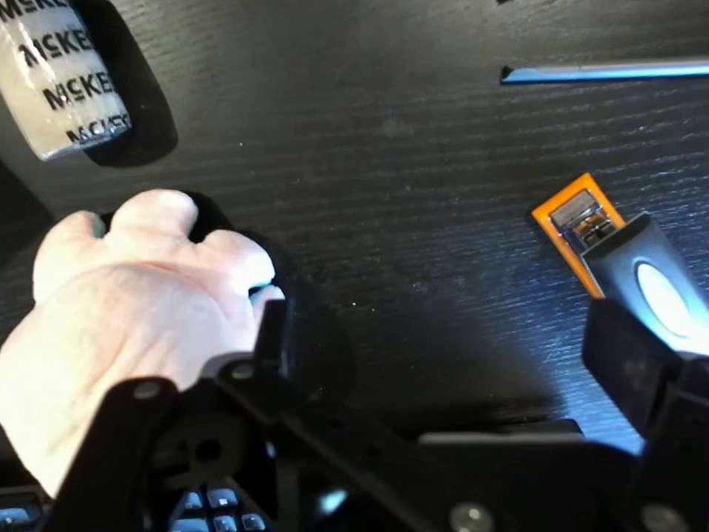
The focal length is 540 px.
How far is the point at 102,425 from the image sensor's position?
96 millimetres

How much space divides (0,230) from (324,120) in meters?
0.215

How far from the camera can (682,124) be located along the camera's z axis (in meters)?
0.290

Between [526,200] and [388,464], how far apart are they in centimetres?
25.3

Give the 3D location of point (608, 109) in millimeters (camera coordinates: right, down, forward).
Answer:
(133, -82, 289)

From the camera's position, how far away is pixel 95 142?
0.289 metres

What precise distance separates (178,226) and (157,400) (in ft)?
0.667

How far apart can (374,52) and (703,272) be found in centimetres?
22.4

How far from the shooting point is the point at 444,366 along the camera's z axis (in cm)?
34.5

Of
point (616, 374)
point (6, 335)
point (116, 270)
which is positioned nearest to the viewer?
point (616, 374)

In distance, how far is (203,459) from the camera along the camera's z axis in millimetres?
113

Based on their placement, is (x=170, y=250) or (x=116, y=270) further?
(x=170, y=250)

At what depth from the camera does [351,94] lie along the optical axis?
0.971ft

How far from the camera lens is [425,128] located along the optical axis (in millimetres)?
299

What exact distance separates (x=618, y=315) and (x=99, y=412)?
0.128 m

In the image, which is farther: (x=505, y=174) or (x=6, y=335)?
(x=6, y=335)

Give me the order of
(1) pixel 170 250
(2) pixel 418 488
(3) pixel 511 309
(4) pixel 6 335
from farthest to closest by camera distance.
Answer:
(4) pixel 6 335 → (3) pixel 511 309 → (1) pixel 170 250 → (2) pixel 418 488

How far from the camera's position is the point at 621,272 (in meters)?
0.229

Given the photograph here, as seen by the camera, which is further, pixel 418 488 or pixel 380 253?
pixel 380 253

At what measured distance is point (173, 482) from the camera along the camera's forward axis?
110 millimetres

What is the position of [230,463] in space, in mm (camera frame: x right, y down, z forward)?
(-26, 42, 115)

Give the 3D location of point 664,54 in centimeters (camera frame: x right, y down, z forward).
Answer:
(15.7, -10.8, 28.0)

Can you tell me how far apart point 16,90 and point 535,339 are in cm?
31.2
